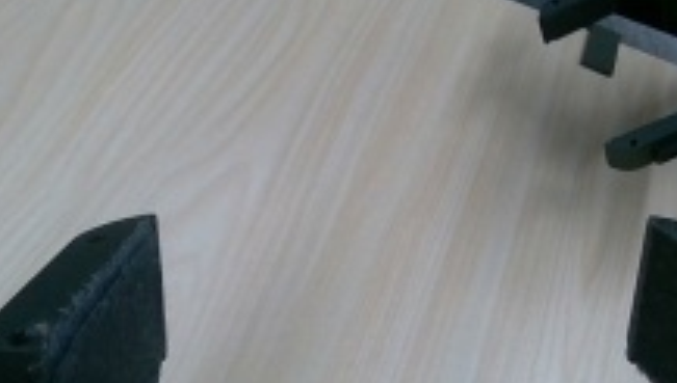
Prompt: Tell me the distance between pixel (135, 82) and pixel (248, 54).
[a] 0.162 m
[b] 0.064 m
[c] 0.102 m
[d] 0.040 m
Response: [b]

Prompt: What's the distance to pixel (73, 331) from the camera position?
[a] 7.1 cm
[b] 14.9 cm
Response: [a]

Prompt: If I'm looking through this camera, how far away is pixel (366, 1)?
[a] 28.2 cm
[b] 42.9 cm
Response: [b]

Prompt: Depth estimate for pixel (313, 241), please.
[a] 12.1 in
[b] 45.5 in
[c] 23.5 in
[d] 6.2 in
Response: [a]

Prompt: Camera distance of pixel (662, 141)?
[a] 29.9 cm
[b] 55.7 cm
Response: [a]

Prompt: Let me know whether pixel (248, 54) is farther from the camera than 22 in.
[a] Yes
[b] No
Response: [b]

